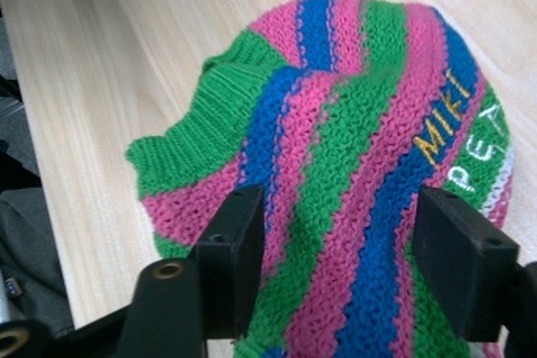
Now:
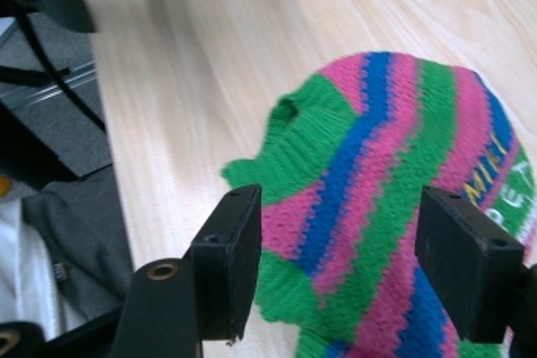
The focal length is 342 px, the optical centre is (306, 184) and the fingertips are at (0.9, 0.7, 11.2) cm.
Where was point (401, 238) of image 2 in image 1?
[336, 212]
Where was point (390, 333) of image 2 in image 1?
[325, 334]
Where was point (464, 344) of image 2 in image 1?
[422, 339]
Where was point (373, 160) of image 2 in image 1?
[297, 118]
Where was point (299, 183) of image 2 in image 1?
[219, 159]
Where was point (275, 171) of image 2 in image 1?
[188, 147]
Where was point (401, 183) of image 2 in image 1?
[331, 143]
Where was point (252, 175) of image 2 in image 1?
[160, 154]
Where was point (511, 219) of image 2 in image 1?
[479, 176]
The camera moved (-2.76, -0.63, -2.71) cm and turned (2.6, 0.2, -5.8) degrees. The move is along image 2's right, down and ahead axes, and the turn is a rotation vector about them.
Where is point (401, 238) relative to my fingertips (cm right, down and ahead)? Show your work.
Match in image 1: (336, 212)
Lens distortion: small
With the camera's turn undone = (336, 212) rotated by (-2.6, -0.2, 5.8) degrees = (331, 231)
Shift in x = 331 - 401 = -70 px
Pixels from centre = 331 - 306 = 25 px
Depth = (focal length * move right - pixels from centre * move ahead) / shift = (342 * (-2.76) - 25 * (-2.71)) / (-70) = (-943.92 - (-67.75)) / (-70) = -876.17 / (-70) = 12.5 cm
Right of the camera = (x - centre x) * depth / focal length = (401 - 306) * 12.5 / 342 = 3.5 cm
Down from the camera = (y - centre y) * depth / focal length = (238 - 184) * 12.5 / 342 = 2.0 cm
From the fingertips = (right, down, depth) - fingertips = (3.5, 2.0, 12.5) - (0.9, 0.7, 11.2) = (2.6, 1.3, 1.3) cm
Between the fingers? maybe
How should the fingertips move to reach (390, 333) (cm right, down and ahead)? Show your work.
Match in image 1: (325, 334)
Lens distortion: small
With the camera's turn undone = (325, 334) rotated by (-2.6, -0.2, 5.8) degrees = (308, 354)
Shift in x = 308 - 390 = -82 px
Pixels from centre = 308 - 306 = 2 px
Depth = (focal length * move right - pixels from centre * move ahead) / shift = (342 * (-2.76) - 2 * (-2.71)) / (-82) = (-943.92 - (-5.42)) / (-82) = -938.5 / (-82) = 11.4 cm
Right of the camera = (x - centre x) * depth / focal length = (390 - 306) * 11.4 / 342 = 2.8 cm
Down from the camera = (y - centre y) * depth / focal length = (333 - 184) * 11.4 / 342 = 5.0 cm
From the fingertips = (right, down, depth) - fingertips = (2.8, 5.0, 11.4) - (0.9, 0.7, 11.2) = (1.9, 4.3, 0.2) cm
Between the fingers? no
